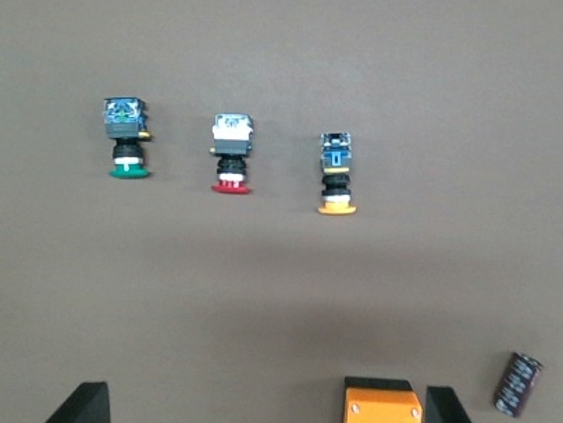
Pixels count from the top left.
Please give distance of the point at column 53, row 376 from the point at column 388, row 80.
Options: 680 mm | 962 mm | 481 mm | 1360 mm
481 mm
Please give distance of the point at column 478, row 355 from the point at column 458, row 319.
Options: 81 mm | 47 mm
47 mm
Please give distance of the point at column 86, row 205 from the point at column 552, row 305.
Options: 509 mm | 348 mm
509 mm
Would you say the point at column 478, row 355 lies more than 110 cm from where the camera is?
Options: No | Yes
No
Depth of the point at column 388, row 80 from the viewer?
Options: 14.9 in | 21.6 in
21.6 in
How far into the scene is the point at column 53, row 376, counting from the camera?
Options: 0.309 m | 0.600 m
0.600 m
